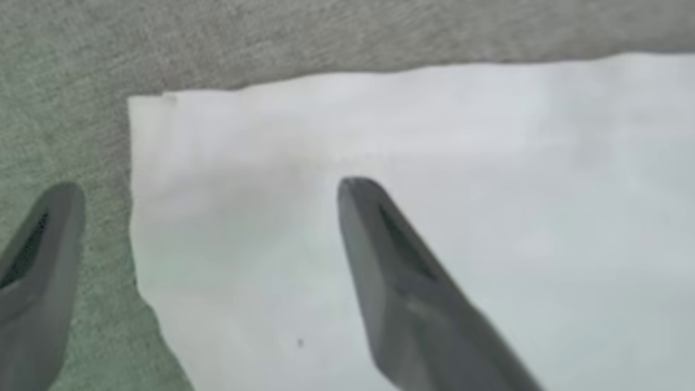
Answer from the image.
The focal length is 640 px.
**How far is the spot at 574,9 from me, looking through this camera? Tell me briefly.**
The spot at 574,9 sits 15.5 centimeters from the camera.

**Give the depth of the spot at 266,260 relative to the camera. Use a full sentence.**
The z-distance from the camera to the spot at 266,260 is 14.3 centimeters.

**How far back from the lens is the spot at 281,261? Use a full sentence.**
The spot at 281,261 lies at roughly 14.4 centimeters from the camera.

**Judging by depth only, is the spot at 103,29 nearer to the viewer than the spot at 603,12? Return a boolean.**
True

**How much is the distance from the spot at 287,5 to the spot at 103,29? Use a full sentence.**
A straight line from the spot at 287,5 to the spot at 103,29 would be 4.2 centimeters long.

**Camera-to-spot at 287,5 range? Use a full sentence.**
The spot at 287,5 has a depth from the camera of 14.2 centimeters.

